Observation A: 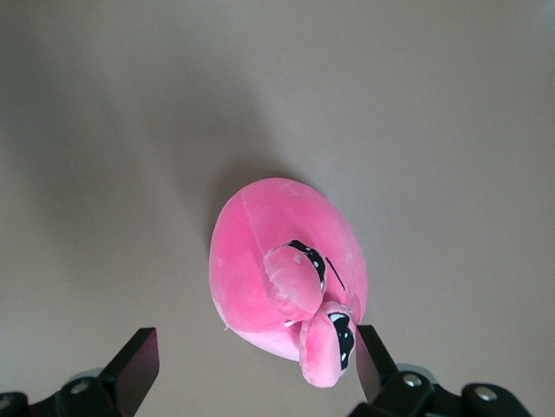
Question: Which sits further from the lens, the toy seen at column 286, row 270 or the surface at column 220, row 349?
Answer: the surface at column 220, row 349

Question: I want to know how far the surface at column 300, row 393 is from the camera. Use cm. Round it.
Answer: about 42 centimetres

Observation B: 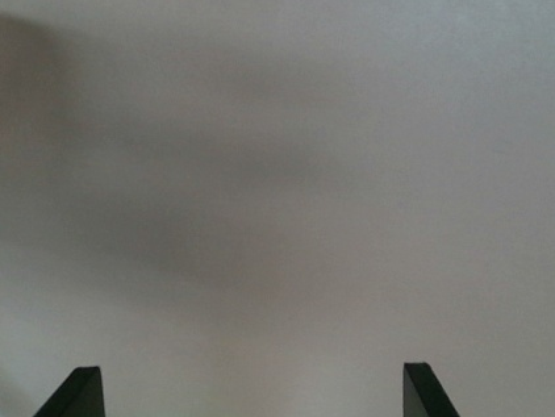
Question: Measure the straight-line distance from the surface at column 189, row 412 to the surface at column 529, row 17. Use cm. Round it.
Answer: about 59 centimetres

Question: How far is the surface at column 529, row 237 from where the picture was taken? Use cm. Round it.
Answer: about 51 centimetres

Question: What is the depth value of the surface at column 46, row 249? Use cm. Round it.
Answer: about 61 centimetres

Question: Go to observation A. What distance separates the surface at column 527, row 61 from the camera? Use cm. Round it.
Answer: about 38 centimetres

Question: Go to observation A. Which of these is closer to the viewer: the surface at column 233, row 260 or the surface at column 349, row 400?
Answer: the surface at column 233, row 260

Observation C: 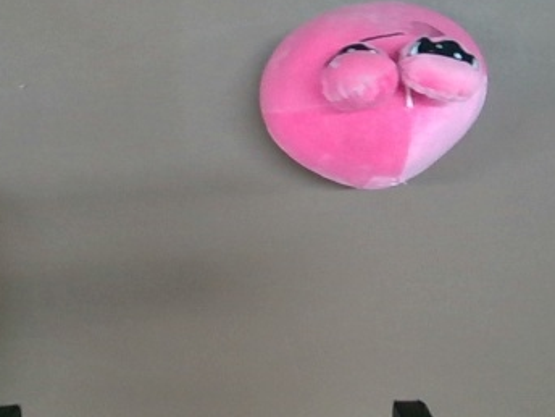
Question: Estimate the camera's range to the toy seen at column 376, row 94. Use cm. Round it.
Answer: about 41 centimetres

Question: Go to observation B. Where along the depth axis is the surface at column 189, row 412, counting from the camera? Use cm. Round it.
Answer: about 67 centimetres

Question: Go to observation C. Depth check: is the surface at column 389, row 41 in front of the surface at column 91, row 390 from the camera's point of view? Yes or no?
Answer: yes

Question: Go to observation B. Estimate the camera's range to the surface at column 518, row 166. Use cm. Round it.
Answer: about 49 centimetres

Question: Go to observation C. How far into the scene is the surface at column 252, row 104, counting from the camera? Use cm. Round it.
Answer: about 60 centimetres

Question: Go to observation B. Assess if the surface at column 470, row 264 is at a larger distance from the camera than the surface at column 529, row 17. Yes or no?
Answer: yes

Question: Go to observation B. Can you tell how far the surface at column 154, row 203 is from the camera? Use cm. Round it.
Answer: about 57 centimetres

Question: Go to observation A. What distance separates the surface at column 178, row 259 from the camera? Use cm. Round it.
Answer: about 41 centimetres

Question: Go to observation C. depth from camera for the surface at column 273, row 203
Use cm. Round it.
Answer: about 62 centimetres

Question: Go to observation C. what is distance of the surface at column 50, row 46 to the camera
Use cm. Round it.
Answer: about 60 centimetres

